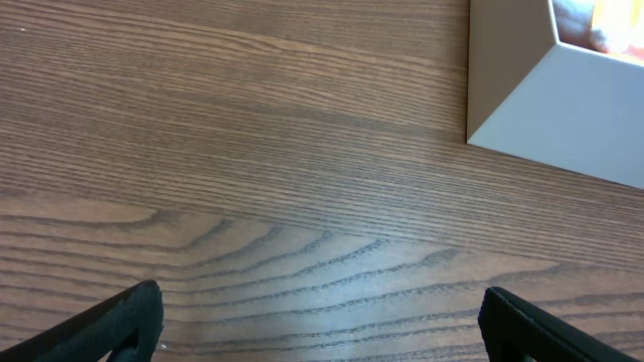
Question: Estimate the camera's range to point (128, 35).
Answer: 0.251 metres

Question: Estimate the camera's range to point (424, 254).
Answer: 0.201 metres

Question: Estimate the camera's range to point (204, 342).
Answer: 0.166 metres

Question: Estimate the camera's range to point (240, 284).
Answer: 0.181 metres

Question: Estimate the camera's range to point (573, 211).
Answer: 0.227 metres

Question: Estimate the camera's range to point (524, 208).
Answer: 0.224 metres

